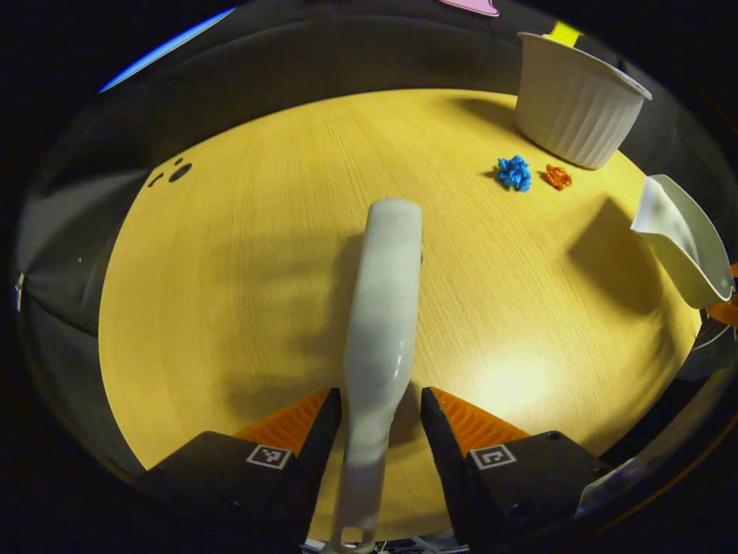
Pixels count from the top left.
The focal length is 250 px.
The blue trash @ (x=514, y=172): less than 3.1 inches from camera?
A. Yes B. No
B. No
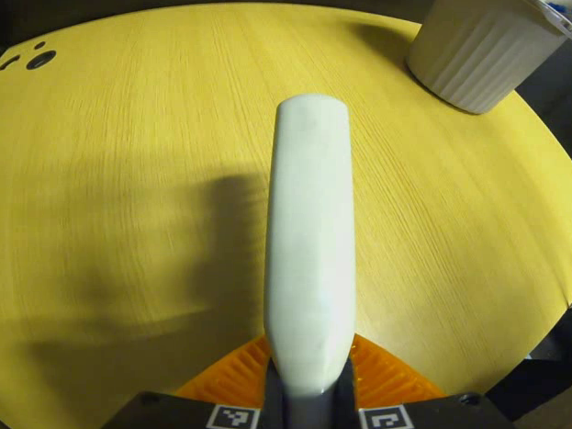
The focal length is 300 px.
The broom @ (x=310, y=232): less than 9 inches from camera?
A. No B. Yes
B. Yes
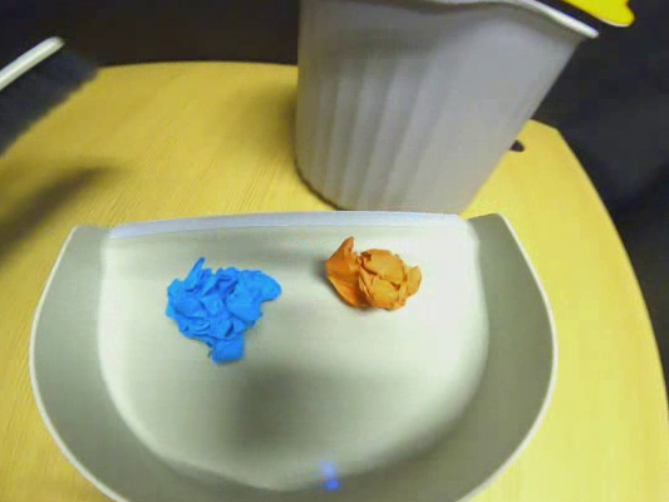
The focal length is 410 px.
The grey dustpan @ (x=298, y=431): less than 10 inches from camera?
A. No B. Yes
B. Yes
